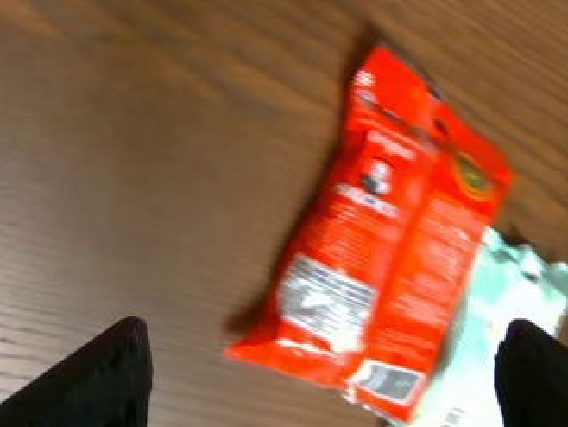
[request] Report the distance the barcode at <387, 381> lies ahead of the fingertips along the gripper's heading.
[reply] 12.9 cm
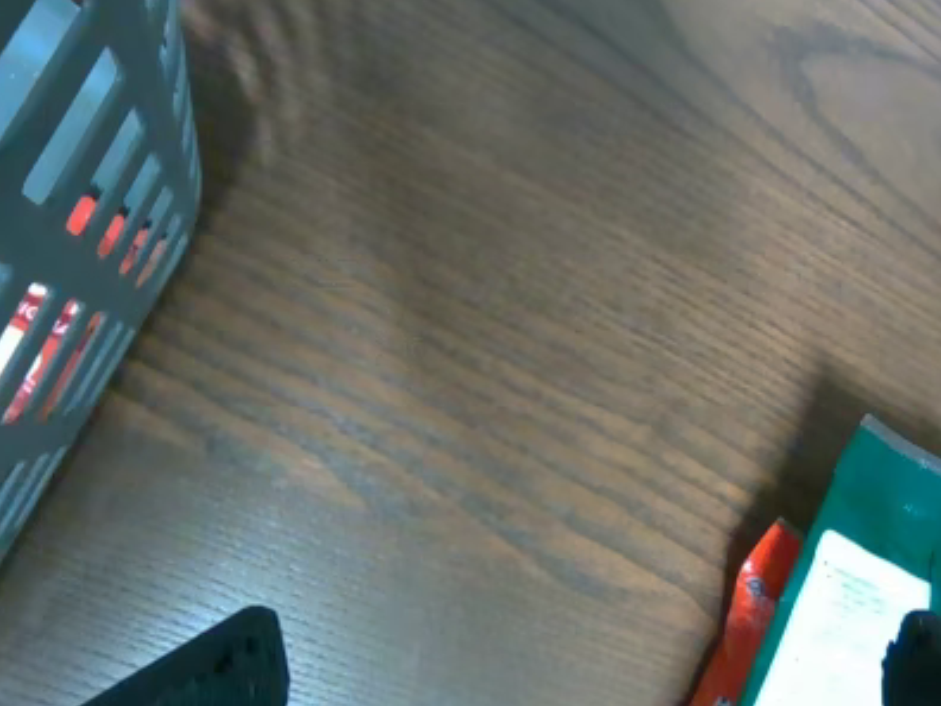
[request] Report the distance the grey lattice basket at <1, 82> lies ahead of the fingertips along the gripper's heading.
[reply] 2.2 cm
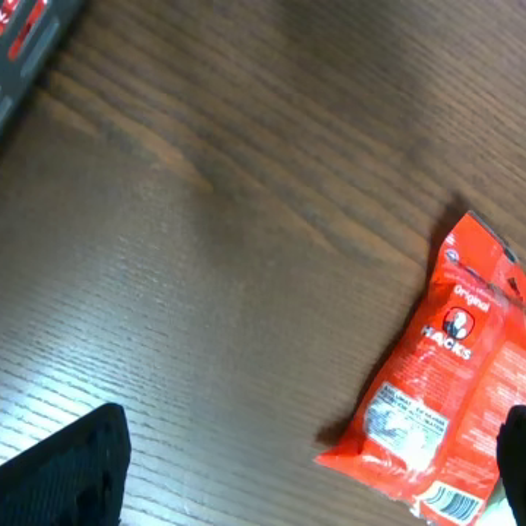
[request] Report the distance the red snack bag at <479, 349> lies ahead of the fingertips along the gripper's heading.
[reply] 14.5 cm
